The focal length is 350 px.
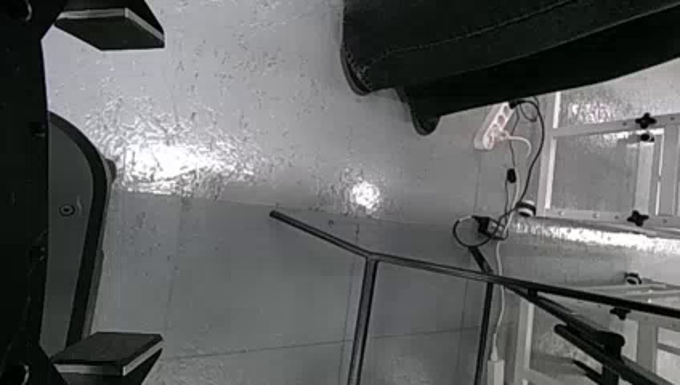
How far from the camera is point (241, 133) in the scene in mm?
698

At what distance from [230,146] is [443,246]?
652mm

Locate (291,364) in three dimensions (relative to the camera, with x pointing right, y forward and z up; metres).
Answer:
(-0.109, 0.762, -0.384)

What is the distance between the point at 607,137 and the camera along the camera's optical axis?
1.533 m

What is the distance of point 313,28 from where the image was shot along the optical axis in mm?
774

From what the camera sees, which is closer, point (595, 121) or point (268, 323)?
point (268, 323)

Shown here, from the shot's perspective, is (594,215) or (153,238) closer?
(153,238)

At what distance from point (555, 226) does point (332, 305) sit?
0.985 m

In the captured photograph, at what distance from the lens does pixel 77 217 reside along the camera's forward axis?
0.994ft

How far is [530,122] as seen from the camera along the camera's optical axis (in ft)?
3.961

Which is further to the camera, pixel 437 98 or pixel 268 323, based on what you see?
pixel 437 98

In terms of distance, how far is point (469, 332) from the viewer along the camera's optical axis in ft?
3.501

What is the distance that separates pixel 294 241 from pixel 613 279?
161.8cm

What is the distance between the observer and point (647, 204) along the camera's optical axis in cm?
165.7

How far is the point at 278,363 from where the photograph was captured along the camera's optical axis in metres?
0.745

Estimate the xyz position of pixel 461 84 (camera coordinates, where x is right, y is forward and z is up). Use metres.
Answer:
(0.277, 0.795, 0.246)

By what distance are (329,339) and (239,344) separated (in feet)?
0.700

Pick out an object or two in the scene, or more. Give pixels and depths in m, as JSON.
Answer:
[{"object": "power strip", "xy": [493, 125], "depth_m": 1.035}, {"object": "hard grey floor", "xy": [239, 271], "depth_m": 0.700}]
